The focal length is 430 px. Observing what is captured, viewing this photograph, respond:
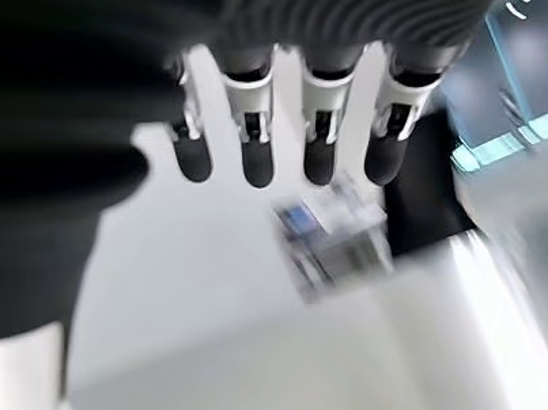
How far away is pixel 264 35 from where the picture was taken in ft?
0.265

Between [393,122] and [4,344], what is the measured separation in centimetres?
13.3

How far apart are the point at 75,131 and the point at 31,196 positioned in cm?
1.0

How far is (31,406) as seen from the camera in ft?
0.221

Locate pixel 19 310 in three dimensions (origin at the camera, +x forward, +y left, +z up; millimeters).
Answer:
(62, 37, -15)

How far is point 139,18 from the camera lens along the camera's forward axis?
0.057 m

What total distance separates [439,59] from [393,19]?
0.033 metres

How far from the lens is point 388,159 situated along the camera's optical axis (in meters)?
0.172

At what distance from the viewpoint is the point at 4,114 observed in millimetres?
53

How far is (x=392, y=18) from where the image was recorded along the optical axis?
8.0 centimetres

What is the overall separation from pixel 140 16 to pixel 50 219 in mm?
28

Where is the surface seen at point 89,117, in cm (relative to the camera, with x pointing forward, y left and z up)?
(5.8, 2.4, 1.1)

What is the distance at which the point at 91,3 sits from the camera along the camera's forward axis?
2.11 inches

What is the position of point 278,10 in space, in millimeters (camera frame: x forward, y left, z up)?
(74, -1, 31)

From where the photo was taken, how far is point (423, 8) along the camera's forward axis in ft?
0.256

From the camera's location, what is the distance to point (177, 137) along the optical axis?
0.185 metres
